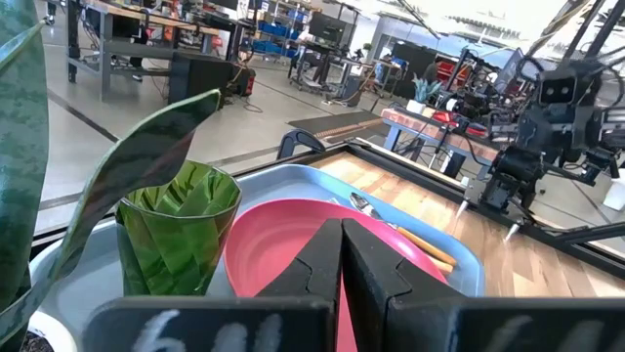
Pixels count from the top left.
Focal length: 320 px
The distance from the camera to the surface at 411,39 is 15.5 feet.
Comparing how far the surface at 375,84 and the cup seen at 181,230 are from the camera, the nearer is the cup seen at 181,230.
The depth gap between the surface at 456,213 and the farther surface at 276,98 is 15.0 feet.
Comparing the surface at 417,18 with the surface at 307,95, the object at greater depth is the surface at 307,95.
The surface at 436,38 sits 14.9 feet from the camera.
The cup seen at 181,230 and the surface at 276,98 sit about 17.2 feet from each other.
